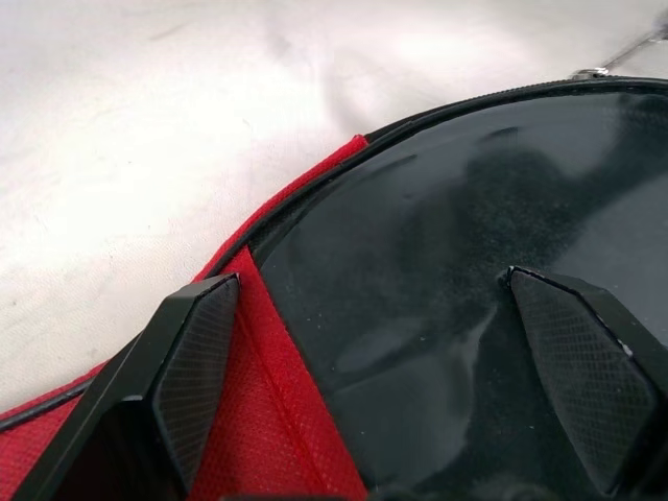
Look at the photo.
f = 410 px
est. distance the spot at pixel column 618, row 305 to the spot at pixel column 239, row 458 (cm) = 7.7
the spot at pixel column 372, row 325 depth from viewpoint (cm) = 9.8
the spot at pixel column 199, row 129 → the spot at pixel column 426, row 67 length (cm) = 8.8
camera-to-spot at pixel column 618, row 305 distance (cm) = 7.3
